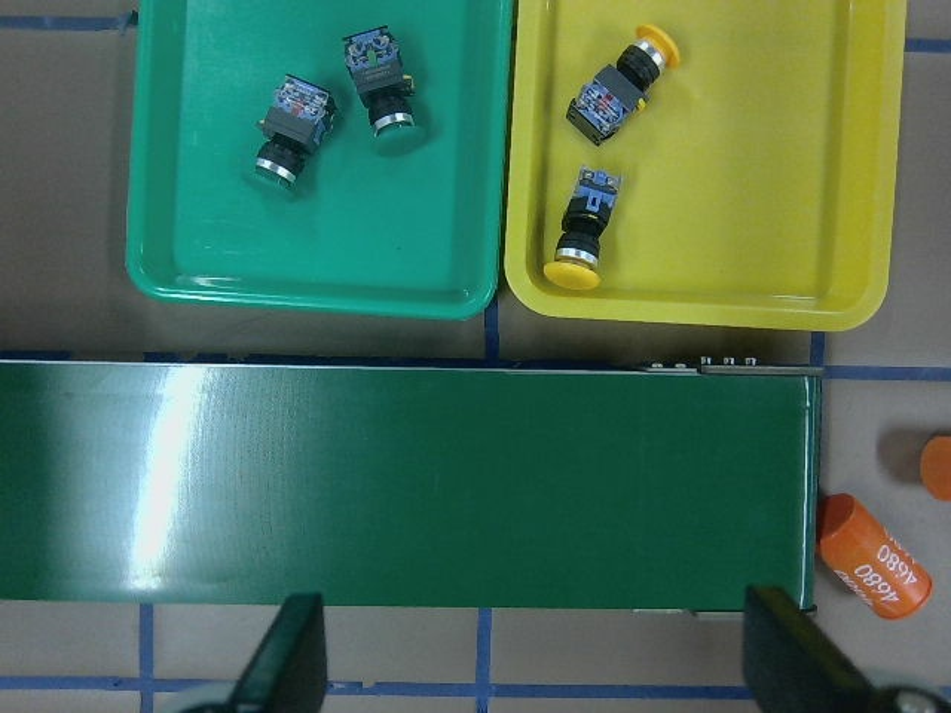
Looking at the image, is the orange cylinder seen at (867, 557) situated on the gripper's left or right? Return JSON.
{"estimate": "right"}
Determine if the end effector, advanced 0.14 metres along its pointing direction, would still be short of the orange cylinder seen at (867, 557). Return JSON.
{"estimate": true}
